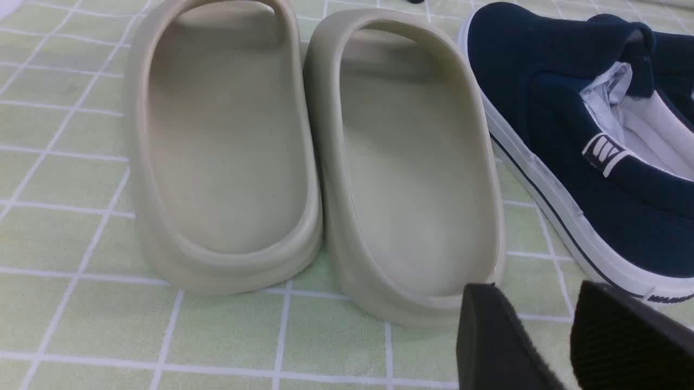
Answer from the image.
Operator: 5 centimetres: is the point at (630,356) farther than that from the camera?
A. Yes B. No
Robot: A
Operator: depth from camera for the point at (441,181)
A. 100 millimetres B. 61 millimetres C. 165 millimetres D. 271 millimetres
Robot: D
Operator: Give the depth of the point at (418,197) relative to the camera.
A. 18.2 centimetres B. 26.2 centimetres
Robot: B
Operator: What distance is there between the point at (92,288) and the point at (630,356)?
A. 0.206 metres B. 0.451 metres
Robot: A
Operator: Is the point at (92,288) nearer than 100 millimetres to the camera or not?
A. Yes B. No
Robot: B
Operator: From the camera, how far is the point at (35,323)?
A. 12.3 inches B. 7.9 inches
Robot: B
